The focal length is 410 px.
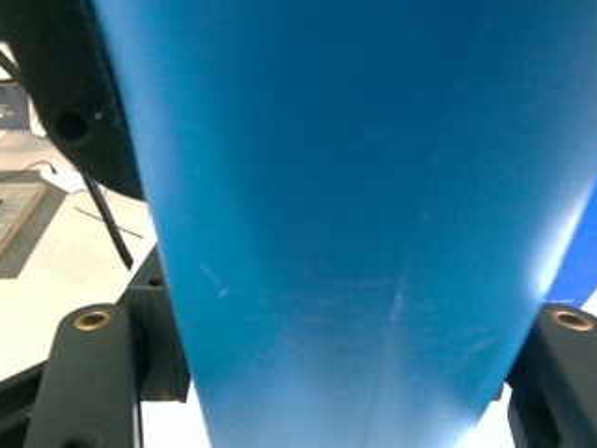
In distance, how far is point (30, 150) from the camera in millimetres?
1896

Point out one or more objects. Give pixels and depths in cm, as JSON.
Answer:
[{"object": "blue wall", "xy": [375, 232], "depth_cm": 4.5}]

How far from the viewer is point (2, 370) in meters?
1.026

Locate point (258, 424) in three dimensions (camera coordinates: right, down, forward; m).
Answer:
(-0.007, 0.034, 0.069)

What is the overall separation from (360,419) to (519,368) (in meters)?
0.030

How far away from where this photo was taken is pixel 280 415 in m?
0.066

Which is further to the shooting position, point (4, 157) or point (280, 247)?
point (4, 157)

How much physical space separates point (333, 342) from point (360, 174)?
25mm

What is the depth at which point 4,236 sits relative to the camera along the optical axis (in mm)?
1414

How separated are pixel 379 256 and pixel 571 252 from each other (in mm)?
300

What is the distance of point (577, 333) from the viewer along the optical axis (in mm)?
72

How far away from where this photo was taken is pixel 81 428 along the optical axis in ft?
0.164

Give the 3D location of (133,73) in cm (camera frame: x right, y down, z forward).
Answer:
(-1.8, -1.7, 4.4)

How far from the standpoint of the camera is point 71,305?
1.194 meters

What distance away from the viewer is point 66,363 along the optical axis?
0.199ft

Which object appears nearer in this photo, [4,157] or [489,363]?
[489,363]

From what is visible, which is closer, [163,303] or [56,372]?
[56,372]

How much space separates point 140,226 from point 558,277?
135.1cm
